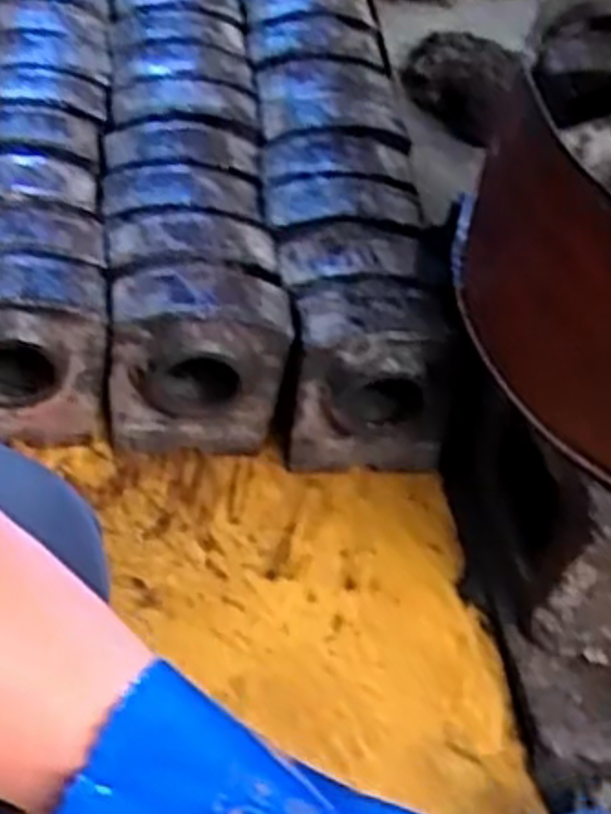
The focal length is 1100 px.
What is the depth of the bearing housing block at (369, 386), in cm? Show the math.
Edge pixels: (374, 278), (374, 469)
Actual size ≈ 17.2 cm
Size in pixels = 469 - 278 = 191 px
Distance from the camera = focal length * actual size / size in pixels = 1100 * 17.2 / 191 = 99.1 cm
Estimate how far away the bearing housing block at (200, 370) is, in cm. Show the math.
Edge pixels: (199, 262), (199, 451)
Actual size ≈ 17.1 cm
Size in pixels = 451 - 262 = 189 px
Distance from the camera = focal length * actual size / size in pixels = 1100 * 17.1 / 189 = 99.5 cm
